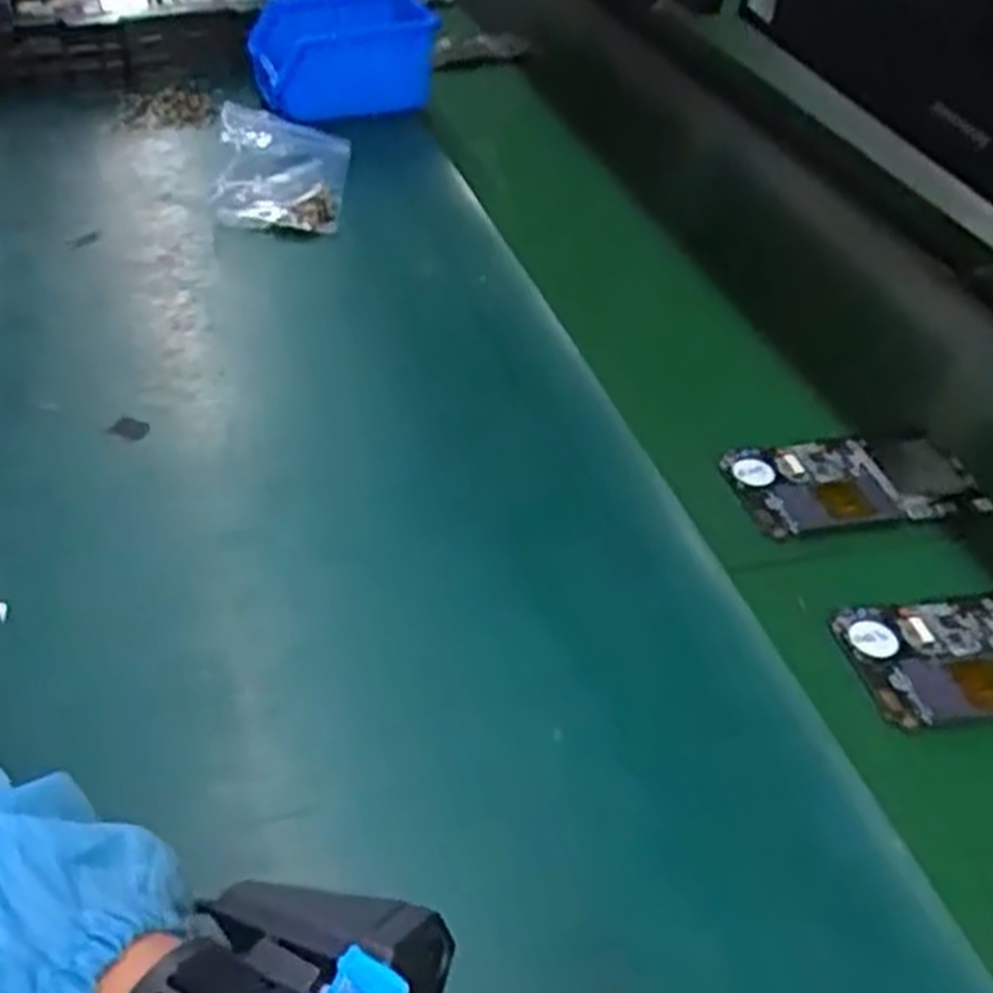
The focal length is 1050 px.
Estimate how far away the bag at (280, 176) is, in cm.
74.8
